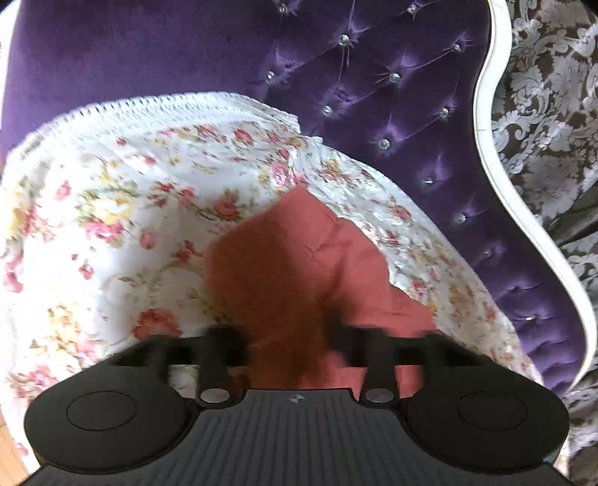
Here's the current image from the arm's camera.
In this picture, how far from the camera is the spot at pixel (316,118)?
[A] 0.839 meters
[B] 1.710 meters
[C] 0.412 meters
C
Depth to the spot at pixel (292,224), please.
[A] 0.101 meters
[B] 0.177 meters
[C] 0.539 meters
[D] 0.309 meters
B
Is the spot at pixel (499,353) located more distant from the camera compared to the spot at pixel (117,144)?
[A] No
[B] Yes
B
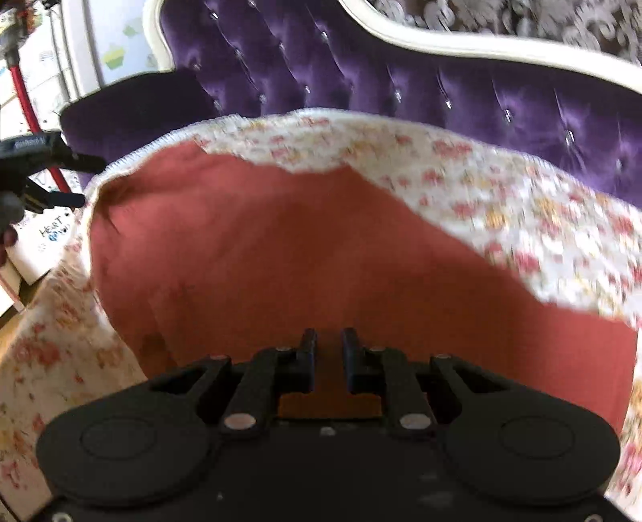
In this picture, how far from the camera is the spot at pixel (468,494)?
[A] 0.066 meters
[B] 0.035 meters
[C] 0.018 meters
B
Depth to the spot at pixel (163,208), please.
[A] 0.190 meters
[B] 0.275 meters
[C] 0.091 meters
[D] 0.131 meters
B
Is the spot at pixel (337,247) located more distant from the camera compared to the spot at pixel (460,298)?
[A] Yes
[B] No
A
